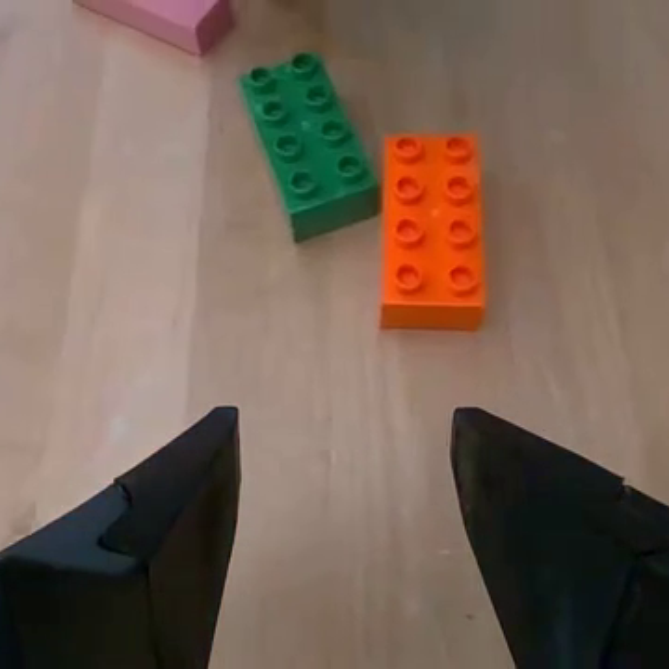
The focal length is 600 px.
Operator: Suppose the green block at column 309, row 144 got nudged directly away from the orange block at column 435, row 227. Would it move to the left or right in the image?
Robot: left
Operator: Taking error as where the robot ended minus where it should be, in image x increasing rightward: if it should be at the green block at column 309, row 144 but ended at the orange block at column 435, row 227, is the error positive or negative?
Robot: positive
